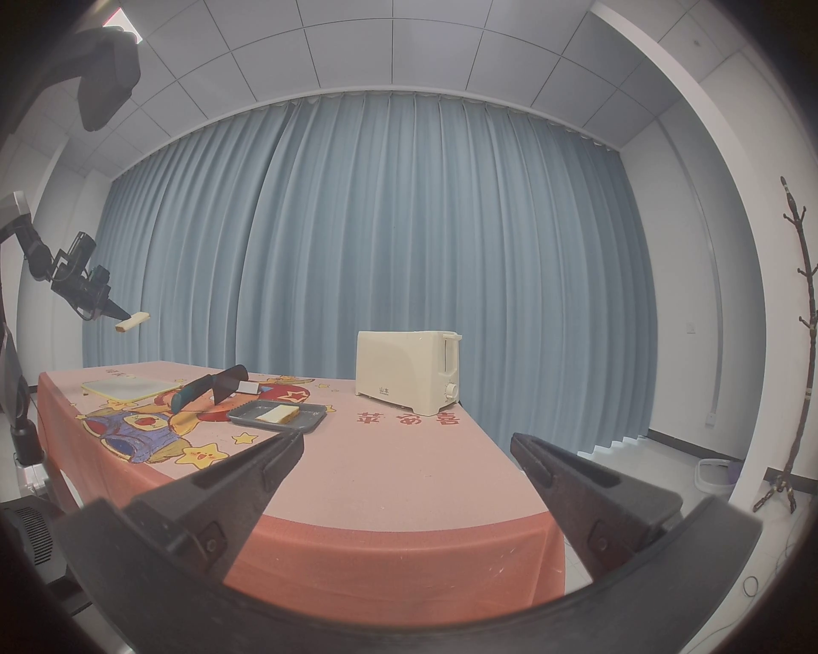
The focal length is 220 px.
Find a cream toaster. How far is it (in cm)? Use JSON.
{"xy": [404, 368], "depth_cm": 43.3}
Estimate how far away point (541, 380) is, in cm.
125.8
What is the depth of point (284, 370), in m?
1.211
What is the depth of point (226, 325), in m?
1.132
